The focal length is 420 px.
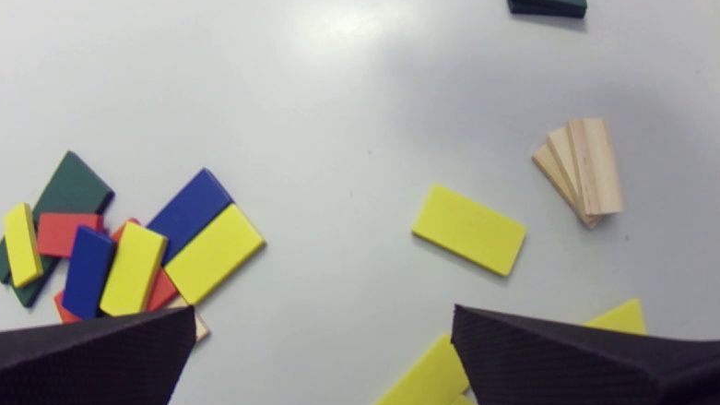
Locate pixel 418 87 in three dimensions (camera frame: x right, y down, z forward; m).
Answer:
(0.026, -0.050, 0.177)

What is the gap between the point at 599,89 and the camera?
6.72 inches

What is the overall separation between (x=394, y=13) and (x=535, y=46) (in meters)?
0.069

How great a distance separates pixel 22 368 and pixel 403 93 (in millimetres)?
166

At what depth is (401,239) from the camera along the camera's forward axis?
16.4 centimetres

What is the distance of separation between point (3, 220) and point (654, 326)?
0.331 metres

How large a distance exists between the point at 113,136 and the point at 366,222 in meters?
0.134

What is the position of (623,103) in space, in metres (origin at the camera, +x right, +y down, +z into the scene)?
(0.127, -0.047, 0.169)

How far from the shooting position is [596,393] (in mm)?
54

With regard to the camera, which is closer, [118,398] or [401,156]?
[118,398]

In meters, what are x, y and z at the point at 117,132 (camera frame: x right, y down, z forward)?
(-0.122, -0.036, 0.185)

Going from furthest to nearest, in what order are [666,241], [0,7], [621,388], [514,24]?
[0,7] > [514,24] > [666,241] > [621,388]

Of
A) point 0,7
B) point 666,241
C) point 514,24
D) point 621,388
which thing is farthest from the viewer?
point 0,7

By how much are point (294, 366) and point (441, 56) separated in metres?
0.146

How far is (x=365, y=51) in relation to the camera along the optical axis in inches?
7.18

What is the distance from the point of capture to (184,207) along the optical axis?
0.551 ft

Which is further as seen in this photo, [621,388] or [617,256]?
[617,256]

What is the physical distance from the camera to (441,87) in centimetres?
17.6

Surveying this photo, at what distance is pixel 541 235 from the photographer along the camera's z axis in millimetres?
160

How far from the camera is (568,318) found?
0.498 ft

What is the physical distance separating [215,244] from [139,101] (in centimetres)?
8.9

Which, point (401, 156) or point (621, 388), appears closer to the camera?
point (621, 388)

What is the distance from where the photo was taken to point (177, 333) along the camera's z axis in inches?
3.74
